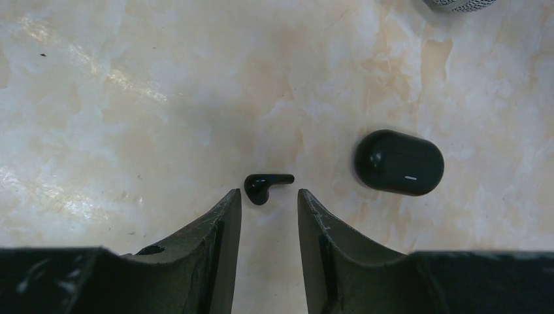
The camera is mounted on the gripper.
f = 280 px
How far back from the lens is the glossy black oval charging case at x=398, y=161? The glossy black oval charging case at x=398, y=161 sits about 0.175 meters away.
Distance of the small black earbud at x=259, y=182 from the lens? That's 0.164 meters.
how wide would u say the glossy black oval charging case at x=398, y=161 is My estimate is 0.037 meters.
